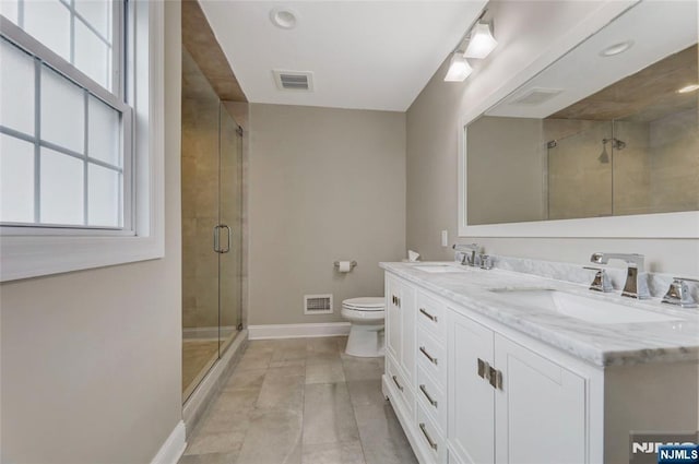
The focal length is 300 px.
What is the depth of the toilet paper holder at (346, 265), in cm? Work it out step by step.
Endpoints: (333, 264), (357, 264)
True size ≈ 23.9 cm
Size in the image = 357 − 333 = 24 px
Distance from the camera = focal length × true size ÷ size in the image = 300 × 23.9 ÷ 24 = 298.8 cm
